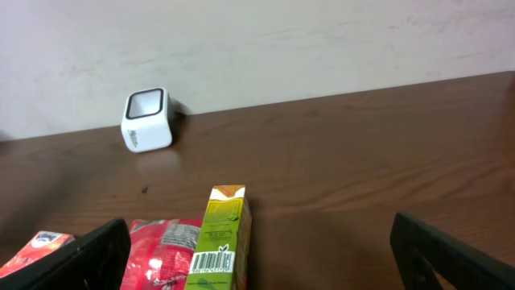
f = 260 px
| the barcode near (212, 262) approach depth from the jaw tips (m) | 0.083 |
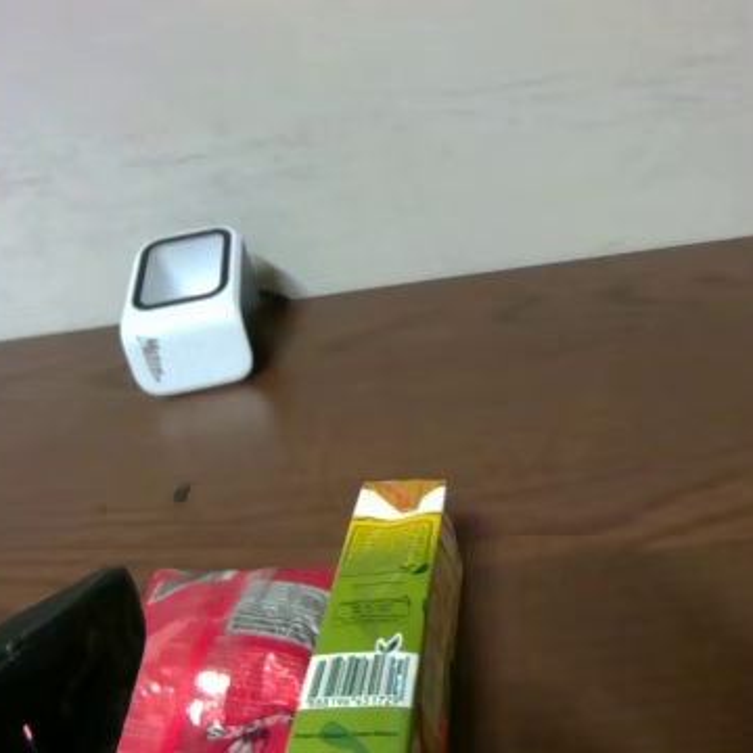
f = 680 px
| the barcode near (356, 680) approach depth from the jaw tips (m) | 0.083 |
